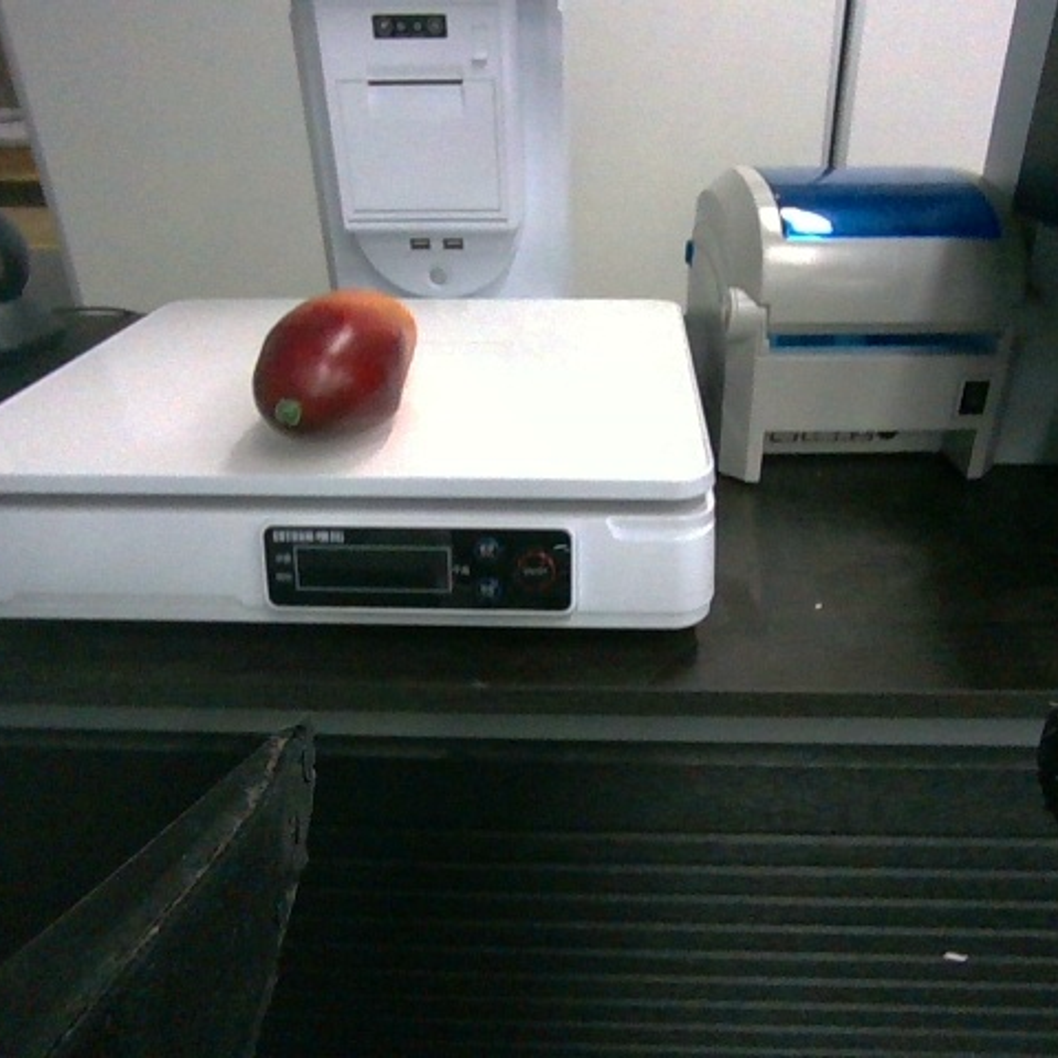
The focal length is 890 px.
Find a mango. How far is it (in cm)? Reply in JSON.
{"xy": [329, 362], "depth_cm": 36.7}
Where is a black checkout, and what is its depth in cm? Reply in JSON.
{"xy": [854, 638], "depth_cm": 42.2}
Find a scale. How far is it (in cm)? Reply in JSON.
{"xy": [329, 541], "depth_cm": 37.8}
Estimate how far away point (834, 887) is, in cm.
44.2
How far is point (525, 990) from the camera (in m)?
0.482
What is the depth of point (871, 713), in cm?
39.2
